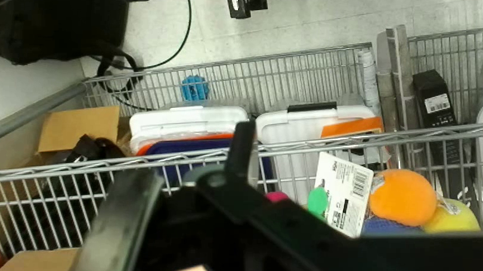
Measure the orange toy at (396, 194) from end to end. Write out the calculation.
True span ~ 7.7 cm
Edge pixels: (373, 189), (436, 205)
Apparent span = sqrt((436 - 373)**2 + (205 - 189)**2) = 65 px
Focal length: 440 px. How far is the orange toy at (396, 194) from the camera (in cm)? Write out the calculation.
Depth = focal length * true span / apparent span = 440 * 7.7 / 65 = 52.1 cm
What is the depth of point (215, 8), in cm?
127.7
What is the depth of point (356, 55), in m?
1.205
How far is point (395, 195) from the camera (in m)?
0.532
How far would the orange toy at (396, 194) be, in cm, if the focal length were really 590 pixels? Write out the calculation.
Depth = focal length * true span / apparent span = 590 * 7.7 / 65 = 69.9 cm
